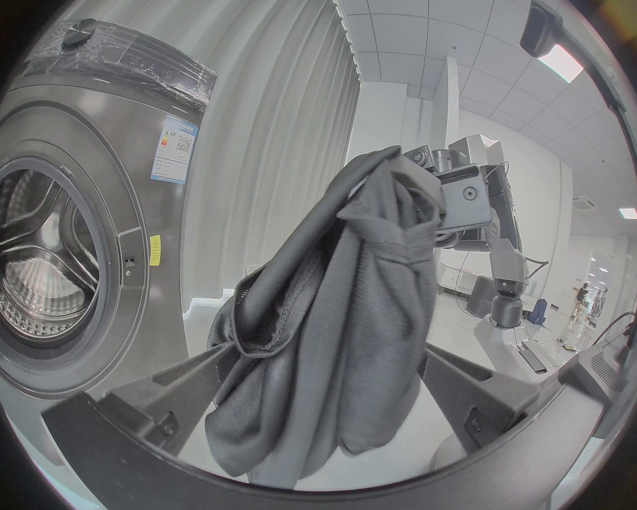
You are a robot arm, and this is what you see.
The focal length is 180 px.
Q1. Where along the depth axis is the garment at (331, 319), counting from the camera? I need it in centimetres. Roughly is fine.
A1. 7

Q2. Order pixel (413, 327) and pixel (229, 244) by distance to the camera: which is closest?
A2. pixel (413, 327)

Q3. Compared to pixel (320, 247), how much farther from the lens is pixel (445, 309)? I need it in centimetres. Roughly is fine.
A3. 155

